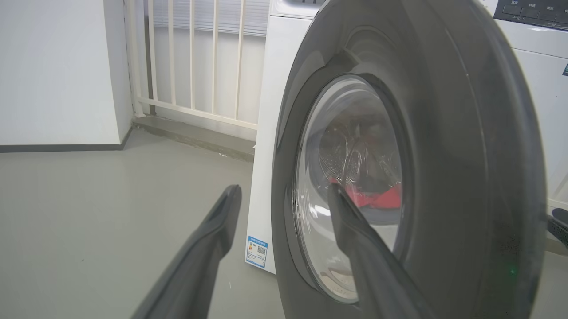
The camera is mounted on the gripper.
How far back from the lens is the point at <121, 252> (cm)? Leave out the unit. 67.9
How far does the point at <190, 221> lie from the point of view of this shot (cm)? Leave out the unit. 84.3
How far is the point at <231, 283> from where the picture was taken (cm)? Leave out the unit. 62.7
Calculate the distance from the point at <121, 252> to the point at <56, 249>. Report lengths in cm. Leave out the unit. 20.9
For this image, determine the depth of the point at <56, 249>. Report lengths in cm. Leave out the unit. 65.1
